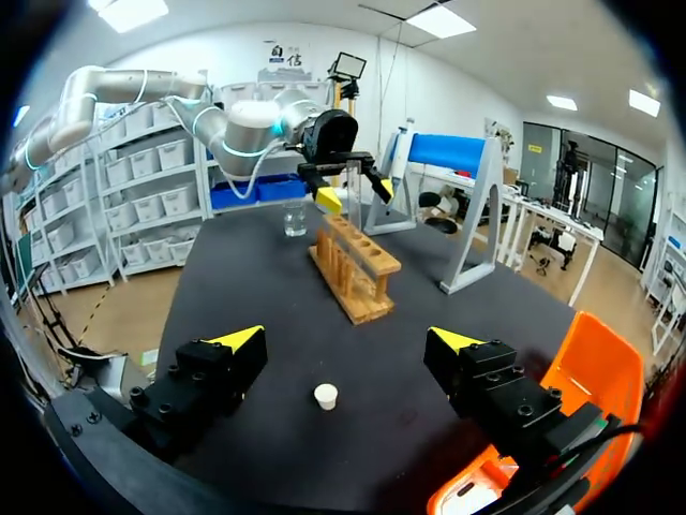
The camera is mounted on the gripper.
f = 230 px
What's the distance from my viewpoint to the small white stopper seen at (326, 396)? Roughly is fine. About 0.18 metres.
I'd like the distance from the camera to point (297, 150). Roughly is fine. I'd say 0.37 metres.
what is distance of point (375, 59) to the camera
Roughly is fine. 2.10 metres from the camera.
